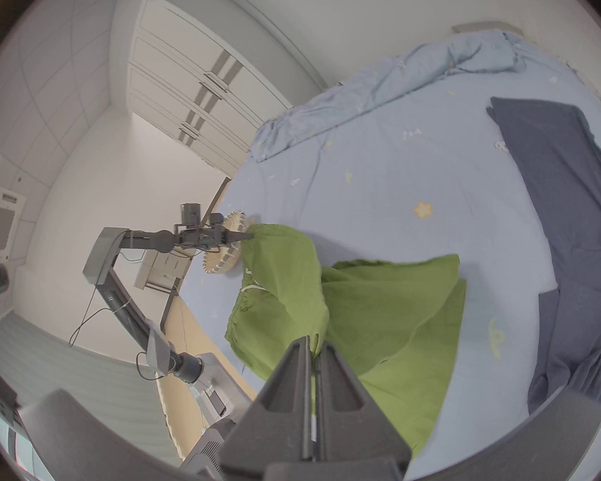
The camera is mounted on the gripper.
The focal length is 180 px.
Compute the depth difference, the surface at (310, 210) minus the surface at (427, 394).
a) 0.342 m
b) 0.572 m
a) 0.342 m
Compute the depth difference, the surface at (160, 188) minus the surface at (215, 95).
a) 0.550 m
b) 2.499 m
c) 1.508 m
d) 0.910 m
c) 1.508 m
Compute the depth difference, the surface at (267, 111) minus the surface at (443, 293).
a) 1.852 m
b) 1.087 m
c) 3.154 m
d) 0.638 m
b) 1.087 m
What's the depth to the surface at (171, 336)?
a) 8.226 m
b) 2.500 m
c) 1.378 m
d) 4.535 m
b) 2.500 m
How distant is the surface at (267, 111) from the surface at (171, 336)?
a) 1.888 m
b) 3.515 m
b) 3.515 m
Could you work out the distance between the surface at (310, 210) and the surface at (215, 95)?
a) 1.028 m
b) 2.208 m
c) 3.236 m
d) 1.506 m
d) 1.506 m
